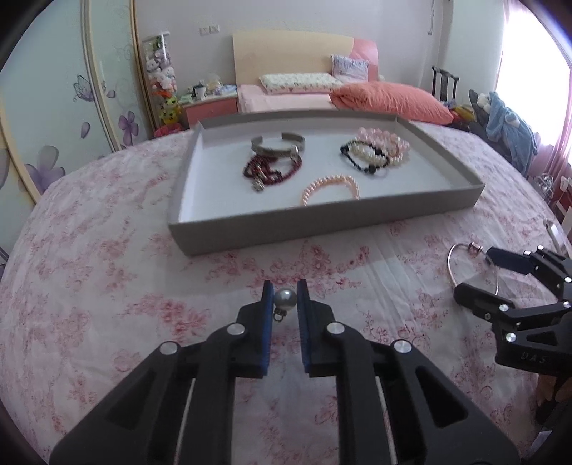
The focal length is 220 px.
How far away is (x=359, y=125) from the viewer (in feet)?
1.009

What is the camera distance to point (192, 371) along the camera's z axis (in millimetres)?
62

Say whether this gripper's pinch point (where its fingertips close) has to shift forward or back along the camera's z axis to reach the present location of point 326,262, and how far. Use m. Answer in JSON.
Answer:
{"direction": "forward", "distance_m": 0.026}

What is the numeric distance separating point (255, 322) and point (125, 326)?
111mm

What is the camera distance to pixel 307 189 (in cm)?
20.1

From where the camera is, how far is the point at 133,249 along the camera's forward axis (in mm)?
161

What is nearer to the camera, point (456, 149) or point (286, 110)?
point (286, 110)

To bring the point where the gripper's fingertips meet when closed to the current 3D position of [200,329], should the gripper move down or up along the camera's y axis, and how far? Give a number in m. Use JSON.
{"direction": "down", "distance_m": 0.026}

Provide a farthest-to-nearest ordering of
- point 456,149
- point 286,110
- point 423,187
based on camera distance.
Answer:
point 456,149, point 286,110, point 423,187

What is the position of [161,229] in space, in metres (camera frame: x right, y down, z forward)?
(-0.112, -0.004, 0.177)

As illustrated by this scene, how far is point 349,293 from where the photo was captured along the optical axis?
0.457 feet

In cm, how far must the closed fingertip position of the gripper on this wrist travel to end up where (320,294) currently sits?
2.5

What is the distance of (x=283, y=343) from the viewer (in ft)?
0.388

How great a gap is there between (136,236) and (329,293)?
176 mm

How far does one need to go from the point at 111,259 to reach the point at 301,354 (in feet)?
0.586

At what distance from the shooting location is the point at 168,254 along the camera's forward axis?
6.27 inches

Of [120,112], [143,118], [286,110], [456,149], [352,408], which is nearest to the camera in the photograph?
[352,408]

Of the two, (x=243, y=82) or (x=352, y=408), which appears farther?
(x=243, y=82)

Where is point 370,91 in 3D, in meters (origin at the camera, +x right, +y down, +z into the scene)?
(0.467, -0.781, 0.962)

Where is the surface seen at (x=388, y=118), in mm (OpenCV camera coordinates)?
(177, -198, 311)

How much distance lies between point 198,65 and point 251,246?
2.165 m

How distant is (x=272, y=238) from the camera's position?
0.161 meters

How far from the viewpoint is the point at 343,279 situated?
146 millimetres

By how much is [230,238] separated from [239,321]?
0.248 feet

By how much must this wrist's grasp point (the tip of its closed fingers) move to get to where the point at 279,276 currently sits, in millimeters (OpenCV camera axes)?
(-4, -6, 18)

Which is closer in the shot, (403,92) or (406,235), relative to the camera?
(406,235)

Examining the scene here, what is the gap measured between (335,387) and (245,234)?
11.5cm
